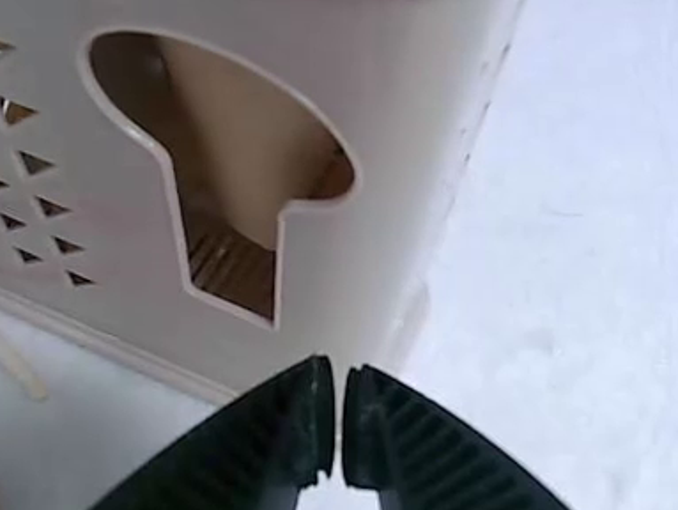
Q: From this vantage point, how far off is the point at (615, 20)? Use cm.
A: ~34.0 cm.
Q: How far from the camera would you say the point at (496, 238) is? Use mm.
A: ~269 mm.
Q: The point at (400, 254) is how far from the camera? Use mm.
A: ~155 mm.
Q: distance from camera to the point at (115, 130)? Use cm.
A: ~14.8 cm.
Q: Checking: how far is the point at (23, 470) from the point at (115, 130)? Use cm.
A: ~11.1 cm.
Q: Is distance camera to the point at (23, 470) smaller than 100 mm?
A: No.
